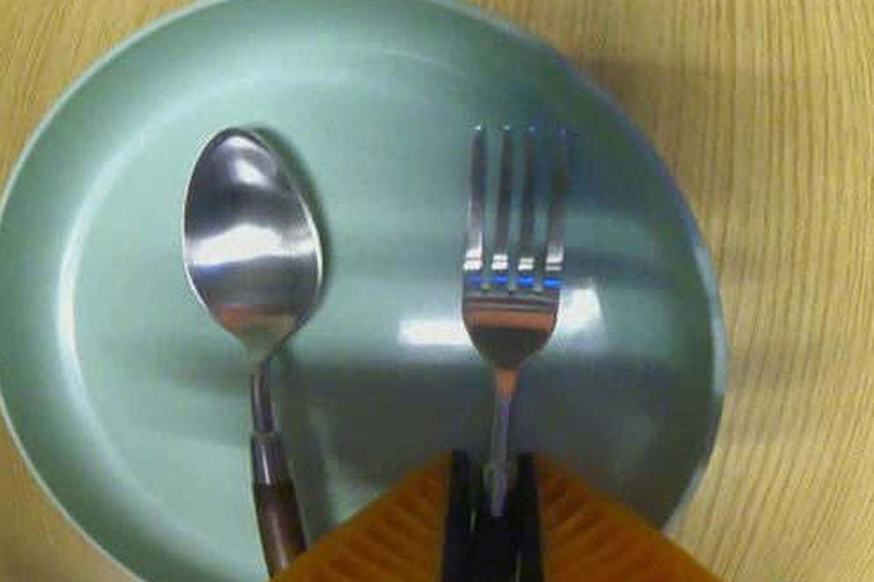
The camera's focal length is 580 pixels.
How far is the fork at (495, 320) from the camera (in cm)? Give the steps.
Real size ≈ 2.3 cm
Edge pixels: (463, 318), (555, 324)
Size in the image = √((555 - 463)² + (324 - 318)²) = 92 px
Distance = focal length × real size / size in the image = 580 × 2.3 / 92 = 14.5 cm
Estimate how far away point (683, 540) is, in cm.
15.7
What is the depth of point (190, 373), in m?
0.155
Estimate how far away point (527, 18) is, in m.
0.169
